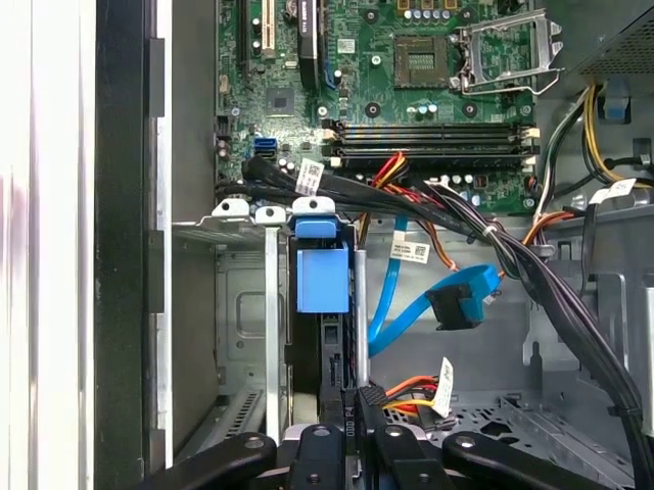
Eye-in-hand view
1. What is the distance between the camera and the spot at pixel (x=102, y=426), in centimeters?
~14.8 cm
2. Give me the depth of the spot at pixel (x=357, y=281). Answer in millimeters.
~178 mm
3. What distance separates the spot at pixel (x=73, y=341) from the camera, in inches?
~12.8 in
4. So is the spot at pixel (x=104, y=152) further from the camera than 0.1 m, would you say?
yes
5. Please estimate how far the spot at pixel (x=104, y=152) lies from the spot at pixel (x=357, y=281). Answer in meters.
~0.112 m
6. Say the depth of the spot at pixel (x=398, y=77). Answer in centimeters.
~31.1 cm
